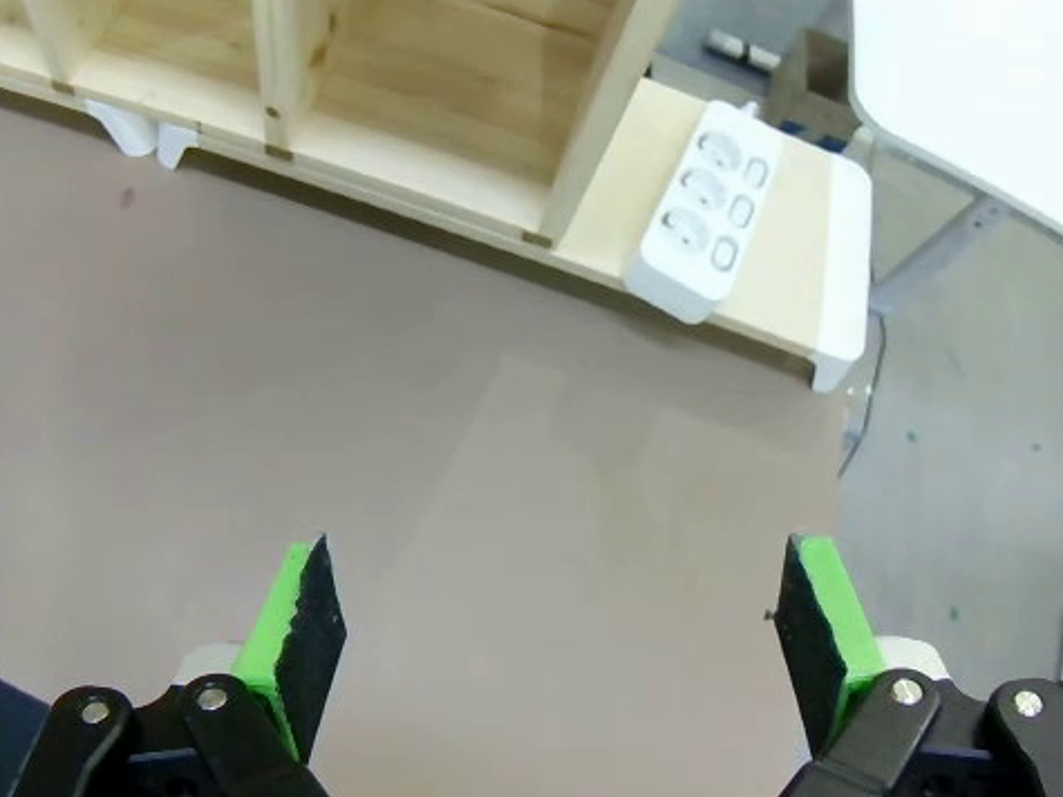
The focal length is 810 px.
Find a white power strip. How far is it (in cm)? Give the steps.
Pixel: (717, 207)
Opposite edges: (666, 191), (751, 232)
Size in pixels = √((751 - 666)² + (232 - 191)²) = 94 px
Real size ≈ 6.7 cm
Distance = focal length · real size / size in pixels = 810 · 6.7 / 94 = 57.7 cm
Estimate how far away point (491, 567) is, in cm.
51.7
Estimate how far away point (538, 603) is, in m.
0.514
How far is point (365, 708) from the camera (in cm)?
46.2
